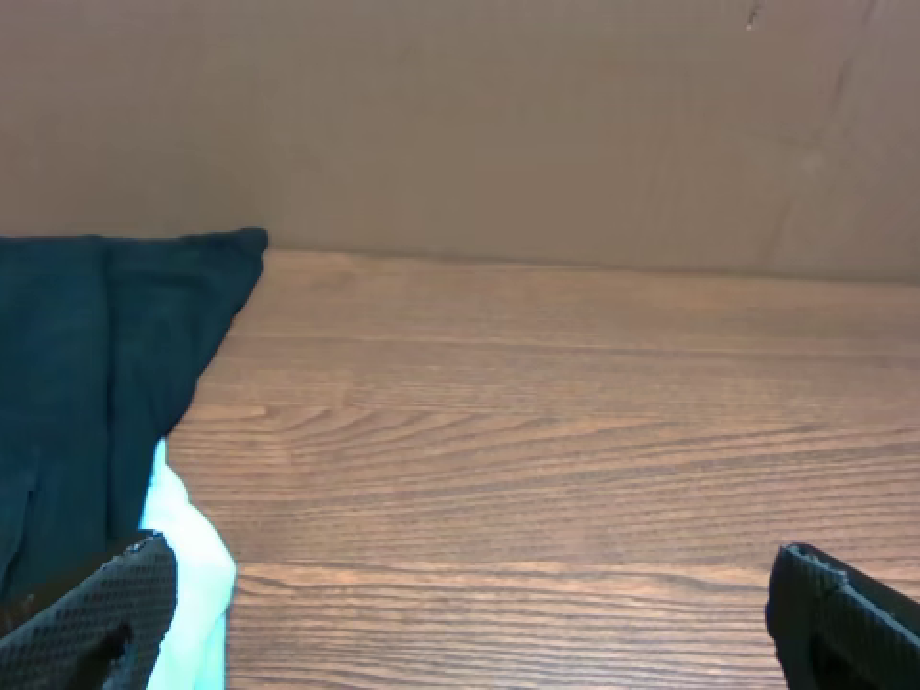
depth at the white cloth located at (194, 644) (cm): 24.5
